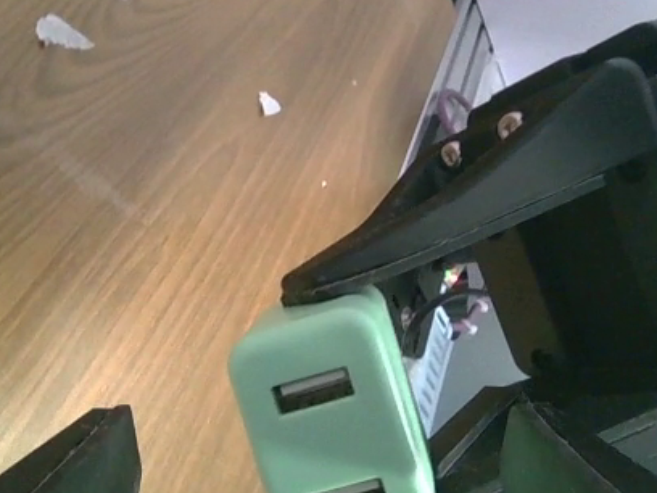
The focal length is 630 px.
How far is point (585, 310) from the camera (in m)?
0.163
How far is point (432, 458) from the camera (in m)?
0.131
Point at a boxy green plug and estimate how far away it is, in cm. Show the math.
Position in the image: (319, 376)
Endpoints: (254, 455), (415, 409)
Size in pixels = sqrt((415 - 254)^2 + (455 - 409)^2) = 167 px
True size: about 2.7 cm
Distance = focal length * true size / size in pixels = 630 * 2.7 / 167 = 10.2 cm
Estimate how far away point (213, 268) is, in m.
0.272
